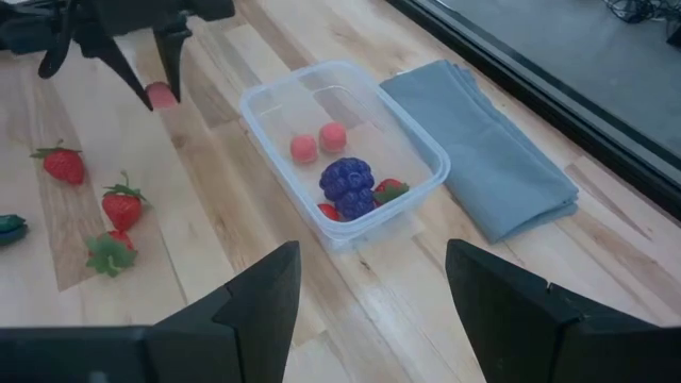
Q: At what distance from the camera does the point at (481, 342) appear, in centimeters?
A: 8.5 centimeters.
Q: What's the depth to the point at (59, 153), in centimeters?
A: 33.8 centimeters.
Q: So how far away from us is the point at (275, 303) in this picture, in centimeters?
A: 7.7 centimeters.
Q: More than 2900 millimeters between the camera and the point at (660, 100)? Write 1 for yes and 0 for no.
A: 0
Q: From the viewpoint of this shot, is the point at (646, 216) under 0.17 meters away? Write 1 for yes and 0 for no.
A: 0
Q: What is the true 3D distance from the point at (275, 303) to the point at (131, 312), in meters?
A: 0.271 meters.
